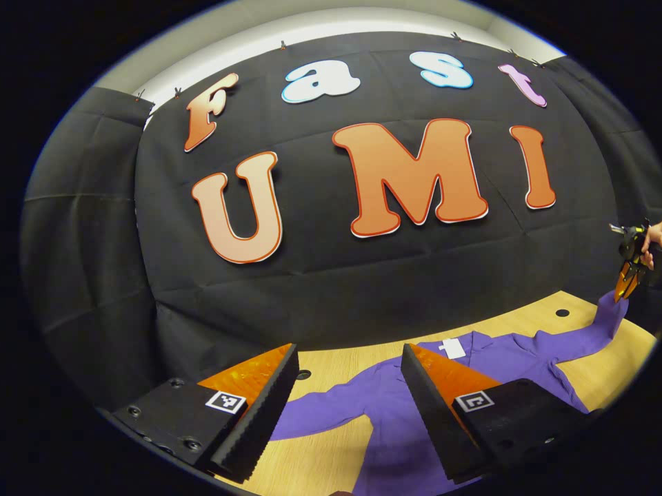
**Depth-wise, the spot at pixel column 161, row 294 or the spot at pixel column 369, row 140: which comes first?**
The spot at pixel column 369, row 140

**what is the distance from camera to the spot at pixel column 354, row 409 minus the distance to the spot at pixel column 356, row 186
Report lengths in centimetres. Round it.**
-17 centimeters

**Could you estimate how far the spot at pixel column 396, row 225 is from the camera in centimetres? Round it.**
55 centimeters

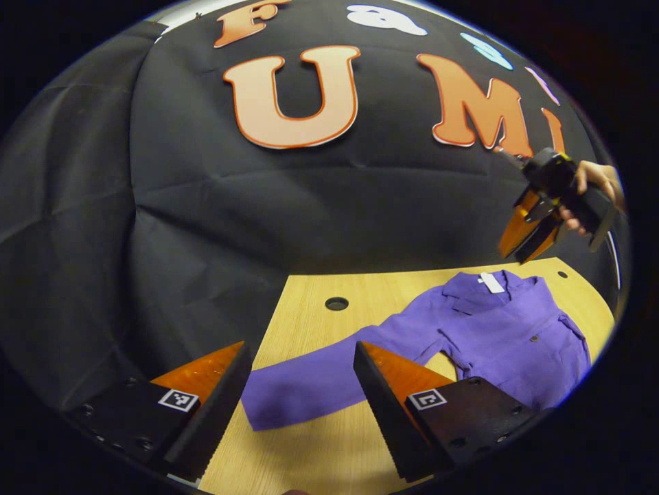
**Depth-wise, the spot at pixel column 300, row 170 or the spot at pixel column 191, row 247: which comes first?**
The spot at pixel column 300, row 170

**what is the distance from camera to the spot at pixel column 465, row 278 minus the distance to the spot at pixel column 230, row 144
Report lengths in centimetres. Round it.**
8 centimeters

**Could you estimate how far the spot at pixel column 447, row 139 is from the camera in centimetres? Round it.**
42 centimeters

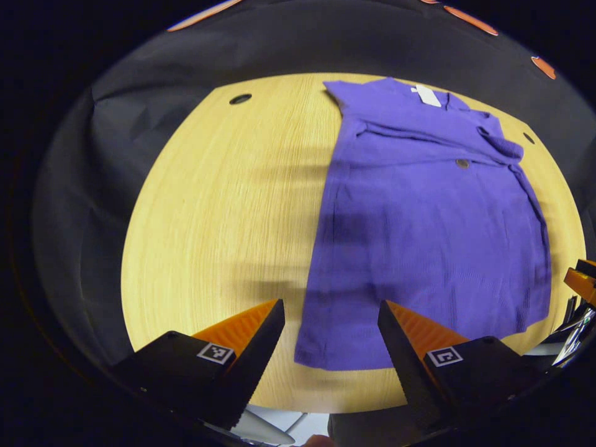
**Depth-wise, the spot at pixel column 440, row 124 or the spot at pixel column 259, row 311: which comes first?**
The spot at pixel column 259, row 311

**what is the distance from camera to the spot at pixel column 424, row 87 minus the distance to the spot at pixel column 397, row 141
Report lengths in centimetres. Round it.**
6 centimeters

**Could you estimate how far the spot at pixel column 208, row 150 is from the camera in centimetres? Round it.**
32 centimeters

